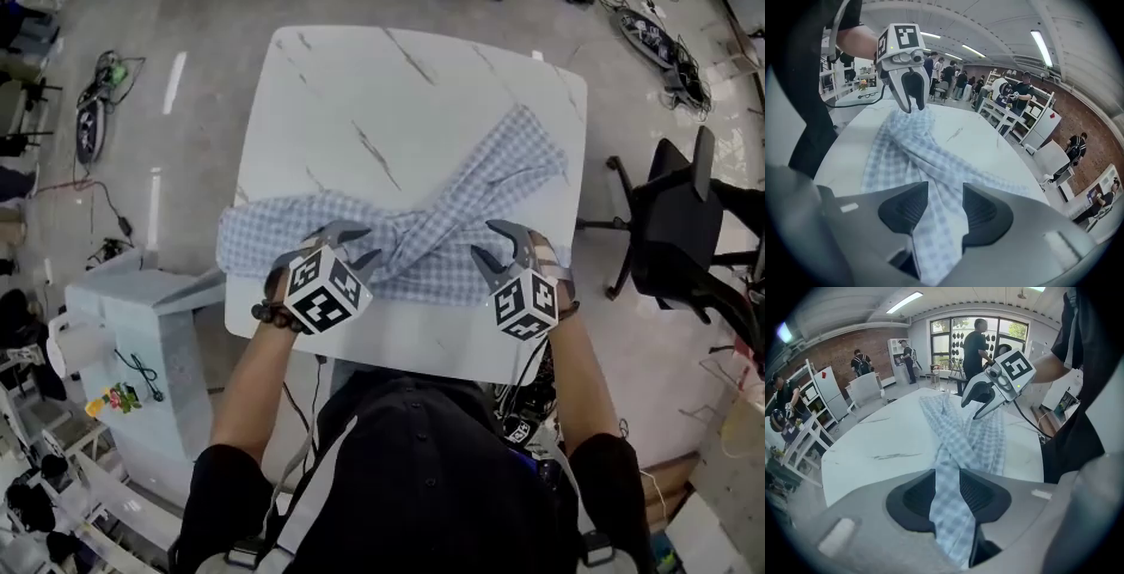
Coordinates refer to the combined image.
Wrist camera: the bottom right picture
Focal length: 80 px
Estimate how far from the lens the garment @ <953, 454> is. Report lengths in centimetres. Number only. 20.2
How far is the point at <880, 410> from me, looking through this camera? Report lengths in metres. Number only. 0.350
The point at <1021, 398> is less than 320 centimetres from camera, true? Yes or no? yes
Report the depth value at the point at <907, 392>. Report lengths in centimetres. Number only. 243.9
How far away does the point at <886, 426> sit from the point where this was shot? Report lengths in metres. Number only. 0.279
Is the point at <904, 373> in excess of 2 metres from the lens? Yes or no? yes
